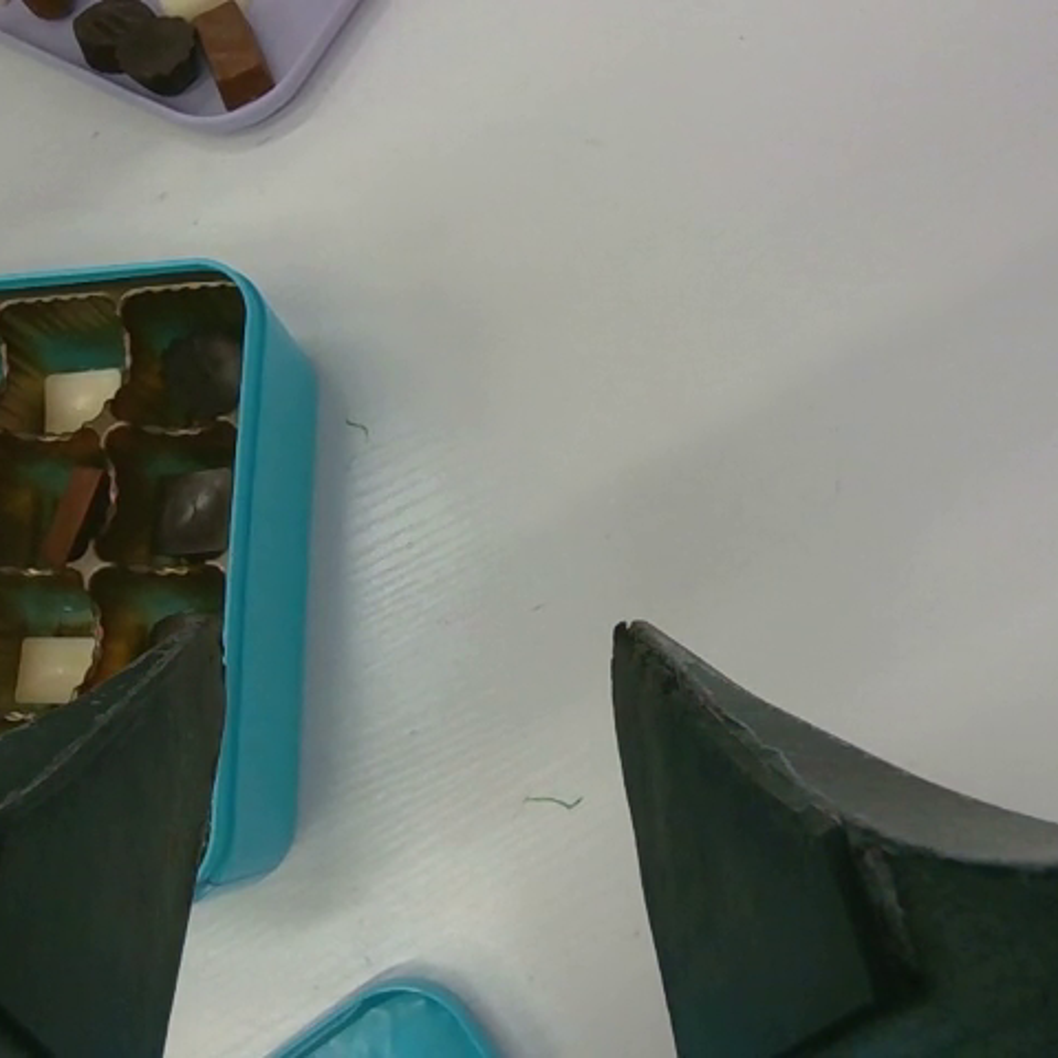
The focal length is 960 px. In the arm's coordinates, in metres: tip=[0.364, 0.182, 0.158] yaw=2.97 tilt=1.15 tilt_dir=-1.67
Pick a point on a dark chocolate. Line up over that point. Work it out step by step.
Dark chocolate: pixel (192, 512)
Going straight down, the gripper lands at: (491, 711)
Gap right in the picture ≈ -0.087 m
Gap up in the picture ≈ 0.056 m
Picture right, in the arm's axes = (cos(yaw), sin(yaw)) = (cos(2.97), sin(2.97)) = (-0.985, 0.171)
Picture up, in the arm's axes = (-sin(yaw), cos(yaw)) = (-0.171, -0.985)
Move = gap right · picture right + gap up · picture up = -0.087 · (-0.985, 0.171) + 0.056 · (-0.171, -0.985) = (0.076, -0.070) m
Goal = tip + move = (0.364, 0.182) + (0.076, -0.070) = (0.440, 0.112) m
Length of the move = √(0.076² + (-0.070)²) = 0.103 m
Lined up before moving (within 0.02 m)? 0.103 ≥ 0.02, so no
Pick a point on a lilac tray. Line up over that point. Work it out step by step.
Lilac tray: pixel (296, 54)
Going straight down, the gripper lands at: (491, 711)
Gap right in the picture ≈ -0.070 m
Gap up in the picture ≈ 0.245 m
Picture right, in the arm's axes = (cos(yaw), sin(yaw)) = (cos(2.97), sin(2.97)) = (-0.985, 0.171)
Picture up, in the arm's axes = (-sin(yaw), cos(yaw)) = (-0.171, -0.985)
Move = gap right · picture right + gap up · picture up = -0.070 · (-0.985, 0.171) + 0.245 · (-0.171, -0.985) = (0.027, -0.253) m
Goal = tip + move = (0.364, 0.182) + (0.027, -0.253) = (0.391, -0.071) m
Length of the move = √(0.027² + (-0.253)²) = 0.254 m
Lined up before moving (within 0.02 m)? 0.254 ≥ 0.02, so no
